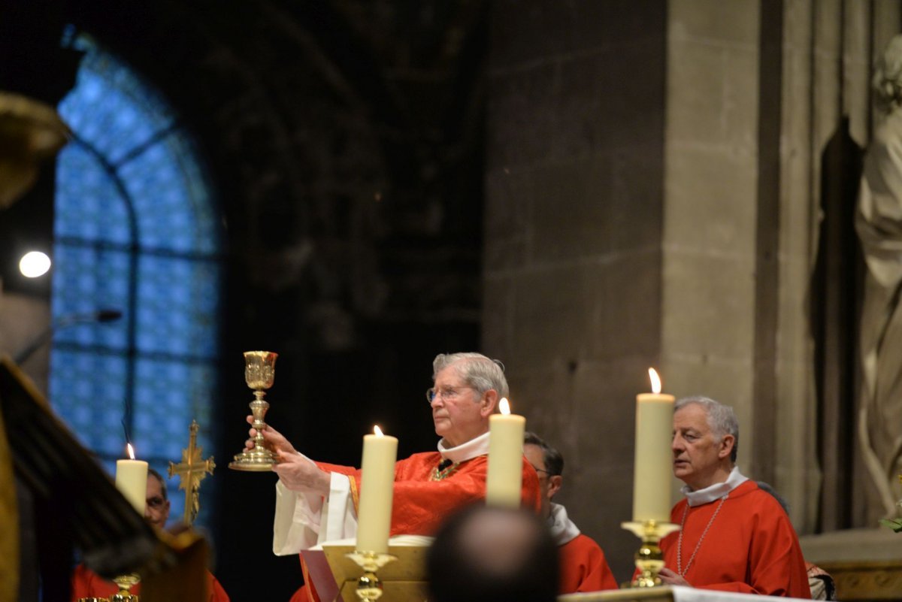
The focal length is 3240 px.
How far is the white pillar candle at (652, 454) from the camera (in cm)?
732.4
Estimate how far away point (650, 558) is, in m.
7.440
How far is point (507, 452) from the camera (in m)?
7.570
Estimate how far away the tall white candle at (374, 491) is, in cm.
766.4
